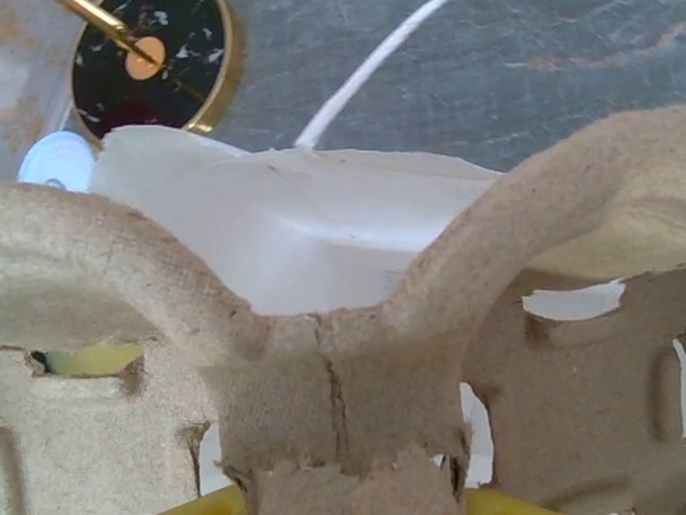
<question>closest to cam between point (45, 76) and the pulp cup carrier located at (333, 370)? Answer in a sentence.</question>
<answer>From the camera's viewpoint, the closer of point (45, 76) and the pulp cup carrier located at (333, 370) is the pulp cup carrier located at (333, 370).</answer>
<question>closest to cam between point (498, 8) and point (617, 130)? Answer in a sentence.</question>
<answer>From the camera's viewpoint, the closer of point (498, 8) and point (617, 130) is point (617, 130).</answer>
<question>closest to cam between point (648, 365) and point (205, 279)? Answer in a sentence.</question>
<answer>From the camera's viewpoint, the closer of point (648, 365) and point (205, 279) is point (205, 279).</answer>
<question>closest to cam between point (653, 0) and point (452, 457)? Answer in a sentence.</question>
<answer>From the camera's viewpoint, the closer of point (653, 0) and point (452, 457) is point (452, 457).</answer>
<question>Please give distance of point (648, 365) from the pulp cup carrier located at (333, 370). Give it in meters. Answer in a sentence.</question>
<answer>The real-world distance between point (648, 365) and the pulp cup carrier located at (333, 370) is approximately 0.074 meters.</answer>
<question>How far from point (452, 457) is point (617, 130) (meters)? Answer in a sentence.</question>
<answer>Taking depth into account, point (617, 130) and point (452, 457) are 0.041 meters apart.</answer>
